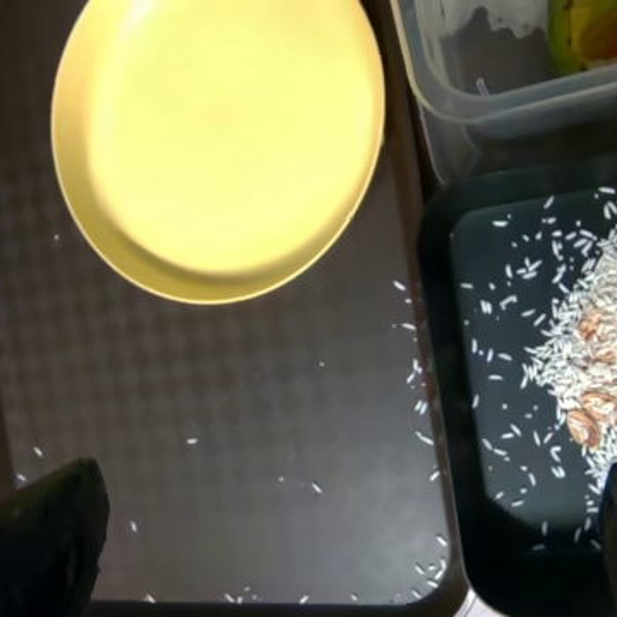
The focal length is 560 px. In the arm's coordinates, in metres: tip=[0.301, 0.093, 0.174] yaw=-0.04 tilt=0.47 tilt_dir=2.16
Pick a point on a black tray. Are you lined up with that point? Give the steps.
Black tray: pixel (547, 581)
Going straight down, the gripper lands at: (454, 359)
Gap right in the picture ≈ 0.045 m
Gap up in the picture ≈ -0.102 m
Picture right, in the arm's axes = (cos(yaw), sin(yaw)) = (cos(-0.04), sin(-0.04)) = (0.999, -0.040)
Picture up, in the arm's axes = (-sin(yaw), cos(yaw)) = (0.040, 0.999)
Move = gap right × picture right + gap up × picture up = 0.045 × (0.999, -0.040) + (-0.102) × (0.040, 0.999) = (0.041, -0.104) m
New position = tip + move = (0.301, 0.093) + (0.041, -0.104) = (0.342, -0.011) m
Length of the move = √(0.041² + (-0.104)²) = 0.112 m
Lined up (within 0.02 m)? 0.112 ≥ 0.02, so no
